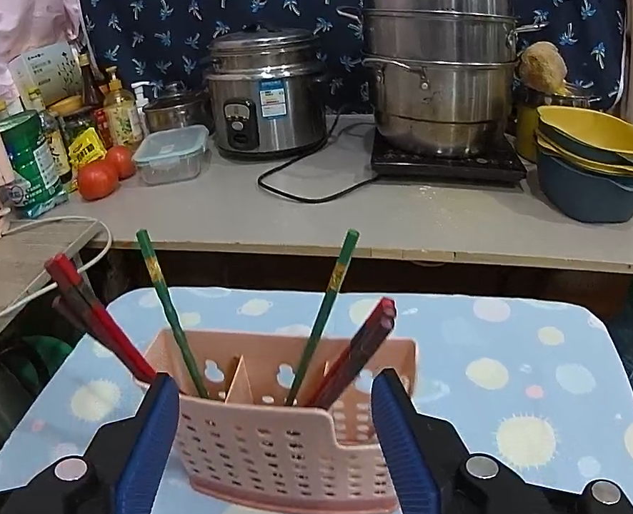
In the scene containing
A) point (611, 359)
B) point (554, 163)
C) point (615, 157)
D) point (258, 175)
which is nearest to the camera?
point (611, 359)

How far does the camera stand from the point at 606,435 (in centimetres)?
34.5

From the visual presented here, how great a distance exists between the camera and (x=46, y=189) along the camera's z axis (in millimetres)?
781

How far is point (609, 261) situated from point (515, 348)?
240mm

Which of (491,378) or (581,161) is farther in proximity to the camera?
(581,161)

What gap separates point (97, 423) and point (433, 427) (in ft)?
1.420

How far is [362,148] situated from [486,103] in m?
0.321

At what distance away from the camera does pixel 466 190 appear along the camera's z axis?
2.443 ft

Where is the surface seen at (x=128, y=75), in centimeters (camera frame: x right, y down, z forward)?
(-54.3, -54.5, 114.5)

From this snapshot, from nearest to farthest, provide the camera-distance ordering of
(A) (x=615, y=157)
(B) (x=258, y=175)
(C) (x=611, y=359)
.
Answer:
(C) (x=611, y=359), (A) (x=615, y=157), (B) (x=258, y=175)

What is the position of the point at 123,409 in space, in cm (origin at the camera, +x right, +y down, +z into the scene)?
(-20.7, 16.6, 42.8)

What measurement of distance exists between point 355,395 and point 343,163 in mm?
619

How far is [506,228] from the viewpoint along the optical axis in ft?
2.076

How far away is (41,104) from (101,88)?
226 millimetres

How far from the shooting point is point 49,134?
2.836 feet

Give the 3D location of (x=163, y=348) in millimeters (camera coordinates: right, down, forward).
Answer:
(-114, 69, 315)

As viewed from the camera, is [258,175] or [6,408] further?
[258,175]

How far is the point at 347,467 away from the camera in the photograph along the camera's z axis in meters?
0.278

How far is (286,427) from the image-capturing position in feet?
0.841

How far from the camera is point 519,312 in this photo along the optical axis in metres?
0.514

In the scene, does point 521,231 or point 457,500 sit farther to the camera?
point 521,231

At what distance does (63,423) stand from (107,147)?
2.649ft

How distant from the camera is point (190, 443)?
30.0 cm
